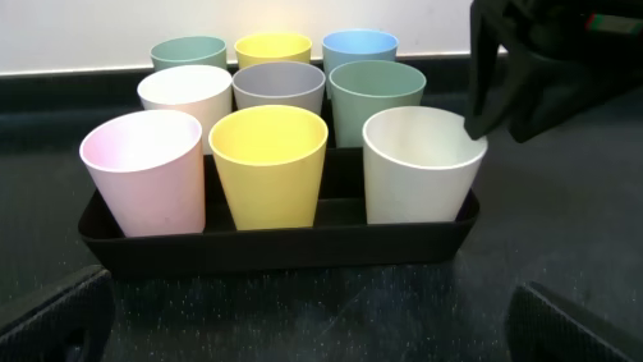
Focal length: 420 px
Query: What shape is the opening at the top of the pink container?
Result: Its opening is round.
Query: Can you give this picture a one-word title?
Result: Cups
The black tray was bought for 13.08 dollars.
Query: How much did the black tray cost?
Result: 13.08 dollars
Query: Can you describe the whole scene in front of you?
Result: Nine cups in pastel and neutral colours stand in rows in a black tray on a dark surface. A pale wall runs along the back, and a dark object reaches in from the upper right beside the front white cup.
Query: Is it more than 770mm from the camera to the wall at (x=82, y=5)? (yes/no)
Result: No
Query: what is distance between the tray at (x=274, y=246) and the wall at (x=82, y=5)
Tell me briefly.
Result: Somewhere around 384mm.
